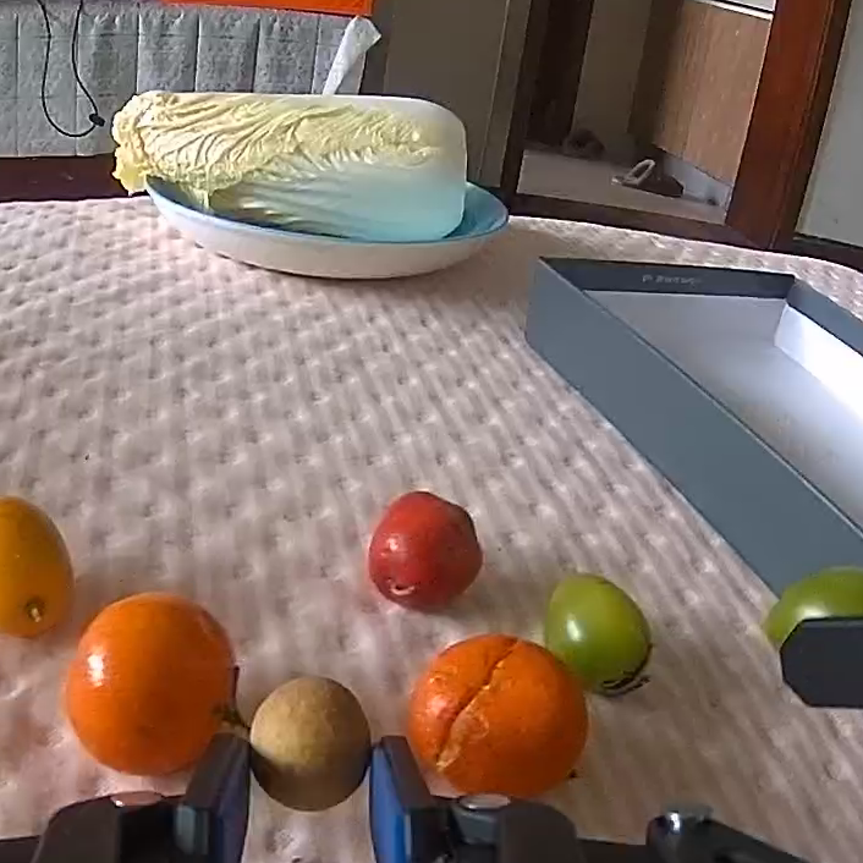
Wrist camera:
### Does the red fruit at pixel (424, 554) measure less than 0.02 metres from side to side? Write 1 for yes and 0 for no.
0

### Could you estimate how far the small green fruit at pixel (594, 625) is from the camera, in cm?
Close to 22.6 centimetres.

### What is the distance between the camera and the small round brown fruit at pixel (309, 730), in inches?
I'd say 6.0 inches.

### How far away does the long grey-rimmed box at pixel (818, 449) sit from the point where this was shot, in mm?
I'd estimate 365 millimetres.

